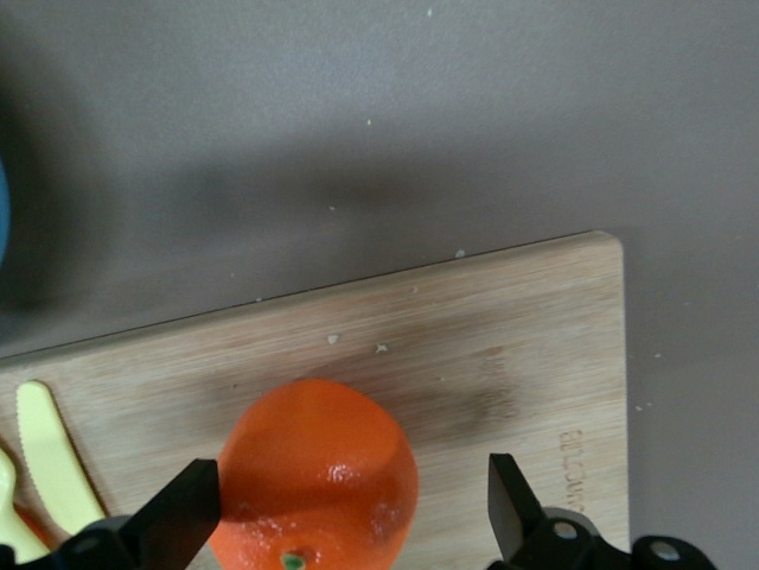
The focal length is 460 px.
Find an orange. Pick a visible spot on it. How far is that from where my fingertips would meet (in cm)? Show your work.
Where the fingertips would meet: pixel (354, 464), depth ≈ 16.4 cm
Orange: pixel (320, 477), depth ≈ 13.9 cm
Ahead = object depth - fingertip depth = 13.9 - 16.4 = -2.5 cm
Right of the fingertips ≈ -0.9 cm
Down from the fingertips ≈ -0.5 cm
Total distance = √(ahead² + right² + down²) = √((-2.5)² + (-0.9)² + (-0.5)²) = 2.7 cm
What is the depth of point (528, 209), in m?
0.181
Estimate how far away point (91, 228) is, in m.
0.172
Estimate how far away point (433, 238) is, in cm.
18.3
